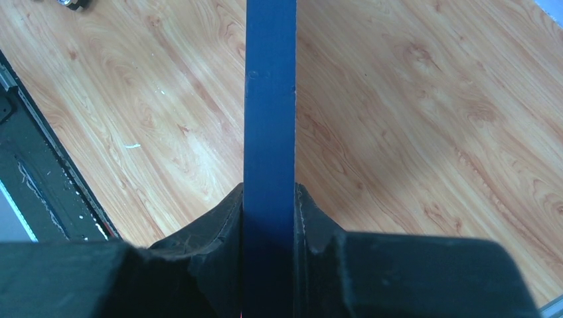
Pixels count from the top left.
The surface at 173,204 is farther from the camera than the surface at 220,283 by 0.39 m.
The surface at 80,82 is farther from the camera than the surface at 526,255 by 0.14 m.
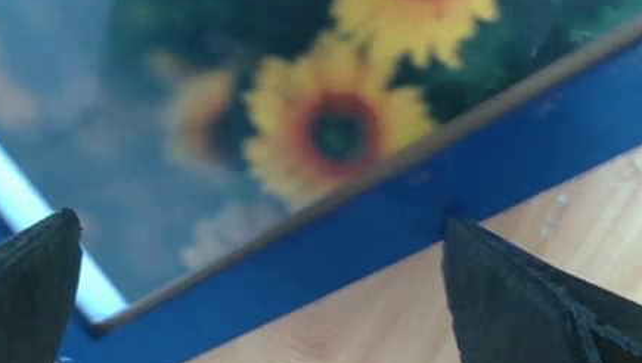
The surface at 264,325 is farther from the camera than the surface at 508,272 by 0.08 m.
